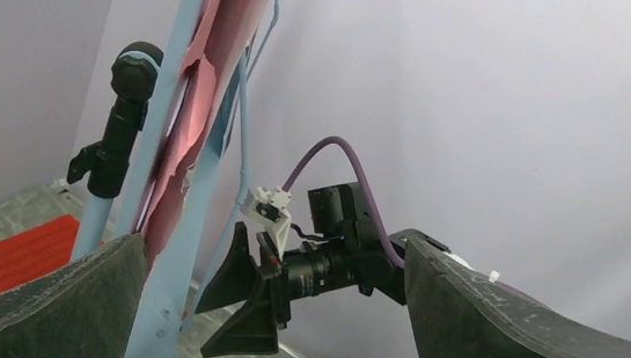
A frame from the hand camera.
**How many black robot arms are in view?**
There is one black robot arm in view.

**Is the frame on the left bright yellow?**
No, it's light blue.

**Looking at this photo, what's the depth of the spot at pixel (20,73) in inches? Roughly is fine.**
About 29 inches.

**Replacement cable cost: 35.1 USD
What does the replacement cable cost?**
35.1 USD

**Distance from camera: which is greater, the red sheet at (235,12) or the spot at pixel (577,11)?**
The spot at pixel (577,11).

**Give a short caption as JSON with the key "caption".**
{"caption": "A robot arm beside a metal frame and a plain wall"}

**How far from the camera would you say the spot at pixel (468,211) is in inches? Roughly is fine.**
About 30 inches.

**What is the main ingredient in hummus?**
Chickpeas

